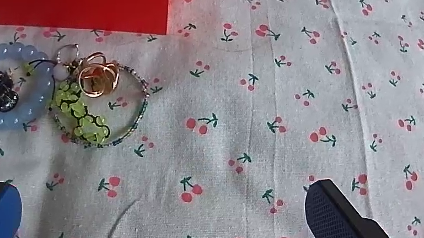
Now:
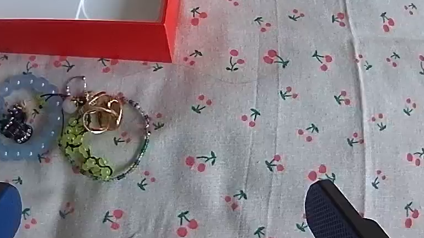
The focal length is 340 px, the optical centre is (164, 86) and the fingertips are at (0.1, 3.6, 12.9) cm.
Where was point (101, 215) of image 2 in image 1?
[96, 183]
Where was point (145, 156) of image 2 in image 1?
[143, 120]
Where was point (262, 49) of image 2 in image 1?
[254, 24]
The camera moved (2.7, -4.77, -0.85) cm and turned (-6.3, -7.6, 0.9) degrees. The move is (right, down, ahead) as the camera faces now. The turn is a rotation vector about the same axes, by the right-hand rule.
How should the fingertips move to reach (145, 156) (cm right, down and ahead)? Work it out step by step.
Match in image 1: (143, 120)
Lens distortion: small
Without the rotation = (143, 120) rotated by (6.3, 7.6, -0.9) degrees = (188, 82)
Shift in y = 82 - 156 = -74 px
Pixels from centre = 82 - 86 = -4 px
Depth = (focal length * move down - pixels from centre * move ahead) / shift = (340 * (-4.77) - (-4) * (-0.85)) / (-74) = (-1621.8 - 3.4) / (-74) = -1625.2 / (-74) = 22.0 cm
Right of the camera = (x - centre x) * depth / focal length = (145 - 164) * 22.0 / 340 = -1.2 cm
Down from the camera = (y - centre y) * depth / focal length = (156 - 86) * 22.0 / 340 = 4.5 cm
From the fingertips = (right, down, depth) - fingertips = (-1.2, 4.5, 22.0) - (0.1, 3.6, 12.9) = (-1.3, 0.9, 9.1) cm
If I closed now, would that point be between the fingertips? no
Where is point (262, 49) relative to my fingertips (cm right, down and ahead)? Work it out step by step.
Match in image 1: (254, 24)
Lens distortion: small
Without the rotation = (254, 24) rotated by (6.3, 7.6, -0.9) degrees = (306, -21)
Shift in y = -21 - 49 = -70 px
Pixels from centre = -21 - 86 = -107 px
Depth = (focal length * move down - pixels from centre * move ahead) / shift = (340 * (-4.77) - (-107) * (-0.85)) / (-70) = (-1621.8 - 90.95) / (-70) = -1712.75 / (-70) = 24.5 cm
Right of the camera ~ 7.2 cm
Down from the camera ~ -2.7 cm
From the fingertips = (right, down, depth) - fingertips = (7.2, -2.7, 24.5) - (0.1, 3.6, 12.9) = (7.1, -6.3, 11.6) cm
If I closed now, would that point be between the fingertips? no
